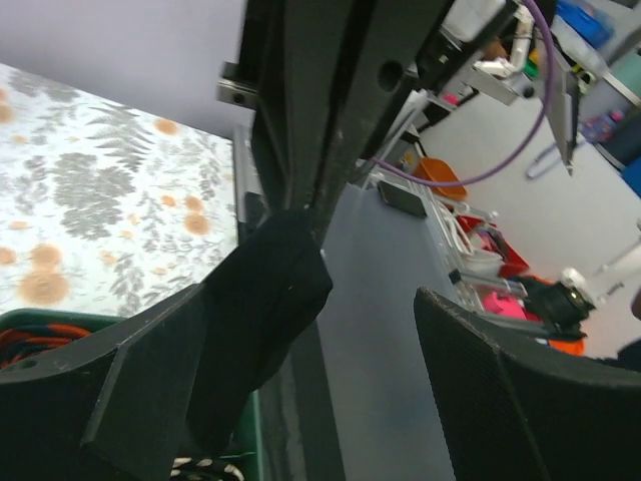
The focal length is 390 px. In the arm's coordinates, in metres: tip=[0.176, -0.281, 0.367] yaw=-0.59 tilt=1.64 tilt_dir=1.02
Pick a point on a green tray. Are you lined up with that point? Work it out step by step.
Green tray: at (247, 433)
Going straight down, the gripper lands: below the picture
Gap right in the picture ~ 0.083 m
Gap up in the picture ~ 0.040 m
Picture right, in the arm's axes = (cos(yaw), sin(yaw)) = (cos(-0.59), sin(-0.59)) = (0.831, -0.556)
Picture up, in the arm's axes = (-sin(yaw), cos(yaw)) = (0.556, 0.831)
Move = gap right * picture right + gap up * picture up = 0.083 * (0.831, -0.556) + 0.040 * (0.556, 0.831) = (0.091, -0.013) m
New position = tip + move = (0.176, -0.281) + (0.091, -0.013) = (0.267, -0.294) m
Length of the move = sqrt(0.091**2 + (-0.013)**2) = 0.092 m
Lined up (within 0.02 m)? 0.092 >= 0.02, so no
